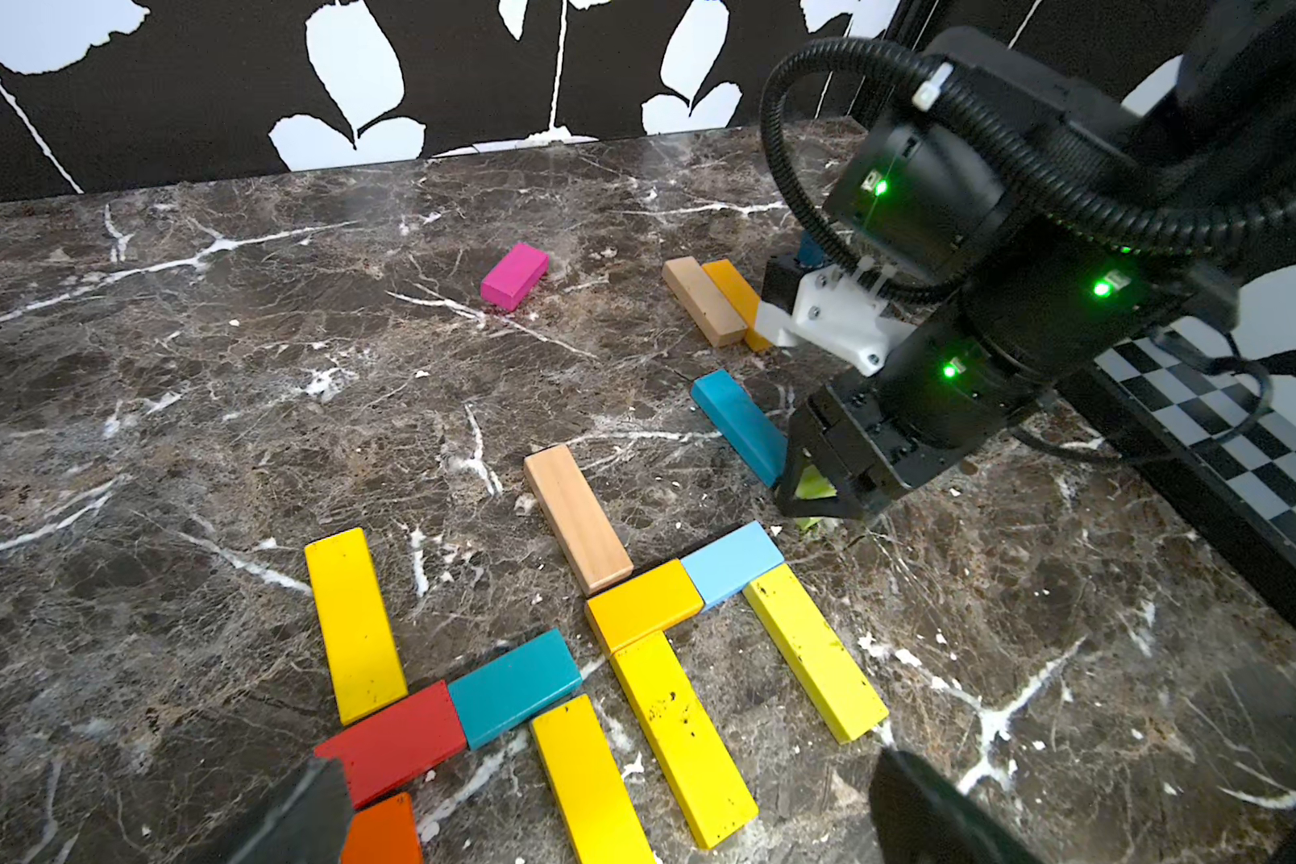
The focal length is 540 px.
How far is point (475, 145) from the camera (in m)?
0.577
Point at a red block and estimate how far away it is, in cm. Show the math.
Pixel: (392, 743)
Opposite edges: (377, 713), (411, 779)
Span in pixels = sqrt((411 - 377)**2 + (779 - 713)**2) = 74 px
Real span ~ 3.1 cm
Distance from the camera = focal length * real span / span in pixels = 540 * 3.1 / 74 = 22.6 cm
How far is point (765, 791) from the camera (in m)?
0.268
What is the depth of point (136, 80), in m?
0.423
